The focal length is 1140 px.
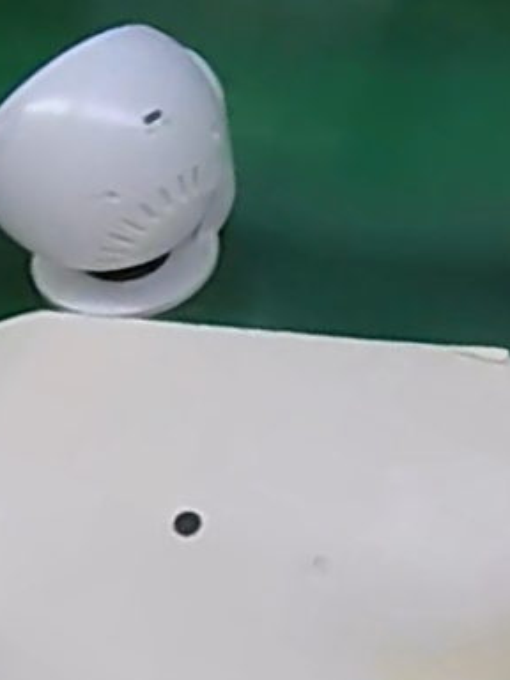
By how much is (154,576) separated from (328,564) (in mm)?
65

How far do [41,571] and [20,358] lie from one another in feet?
0.312

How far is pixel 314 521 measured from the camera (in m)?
0.439

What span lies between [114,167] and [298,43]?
0.729 metres

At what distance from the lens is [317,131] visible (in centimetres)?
117.5

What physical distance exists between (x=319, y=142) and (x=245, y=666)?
83.5cm

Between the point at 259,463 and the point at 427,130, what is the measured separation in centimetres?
74.1

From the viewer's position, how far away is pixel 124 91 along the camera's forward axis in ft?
1.506

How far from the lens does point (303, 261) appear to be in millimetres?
1219

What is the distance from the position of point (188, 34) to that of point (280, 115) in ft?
0.414

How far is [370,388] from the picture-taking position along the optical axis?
463 millimetres

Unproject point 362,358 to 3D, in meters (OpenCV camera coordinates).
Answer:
(0.044, 0.007, 0.472)

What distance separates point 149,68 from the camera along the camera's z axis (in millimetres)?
465

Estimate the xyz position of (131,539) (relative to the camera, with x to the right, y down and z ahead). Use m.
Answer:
(-0.046, 0.074, 0.447)

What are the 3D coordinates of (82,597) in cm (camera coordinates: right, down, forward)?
(-6.2, 9.2, 43.6)

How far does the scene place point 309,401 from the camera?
0.468 meters

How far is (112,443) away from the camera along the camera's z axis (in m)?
0.471

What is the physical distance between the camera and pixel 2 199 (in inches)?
19.07
